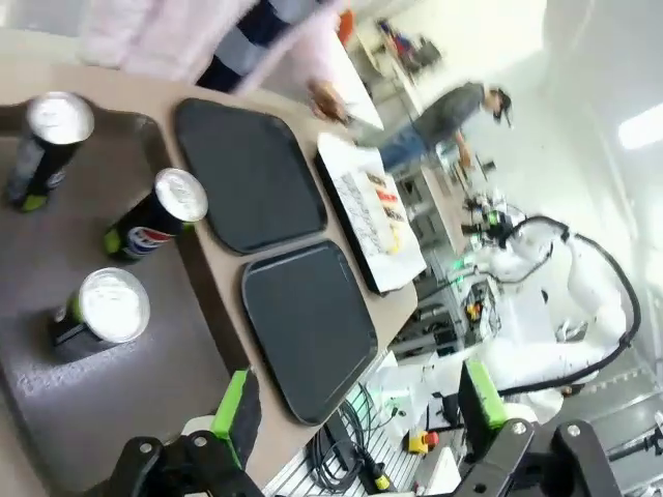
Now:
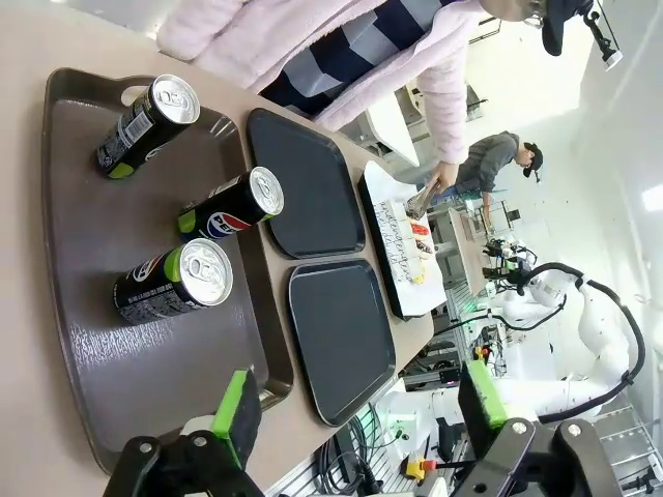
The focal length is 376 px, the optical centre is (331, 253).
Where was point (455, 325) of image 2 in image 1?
[442, 286]
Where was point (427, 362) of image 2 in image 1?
[421, 326]
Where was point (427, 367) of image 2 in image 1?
[422, 329]
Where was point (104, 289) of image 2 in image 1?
[36, 330]
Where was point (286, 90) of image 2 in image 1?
[222, 73]
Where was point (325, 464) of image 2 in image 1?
[319, 456]
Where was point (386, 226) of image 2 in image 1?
[350, 200]
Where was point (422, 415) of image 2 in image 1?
[415, 390]
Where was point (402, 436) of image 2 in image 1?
[399, 413]
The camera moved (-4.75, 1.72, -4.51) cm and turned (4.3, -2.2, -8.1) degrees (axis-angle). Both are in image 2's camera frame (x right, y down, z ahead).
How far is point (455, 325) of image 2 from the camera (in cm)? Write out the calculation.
Same point in image 1: (442, 286)
Lens distortion: small
With the camera's turn undone = (442, 286) rotated by (-4.3, 2.2, 8.1) degrees = (451, 332)
Parallax in y = 332 − 325 = 7 px, too small to triangulate
Depth by eye ≈ 290.6 cm
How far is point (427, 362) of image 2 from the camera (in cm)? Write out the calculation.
Same point in image 1: (421, 326)
Lens distortion: small
With the camera's turn undone = (421, 326) rotated by (-4.3, 2.2, 8.1) degrees = (425, 370)
Parallax in y = 370 − 362 = 8 px, too small to triangulate
Depth by eye ≈ 306.8 cm
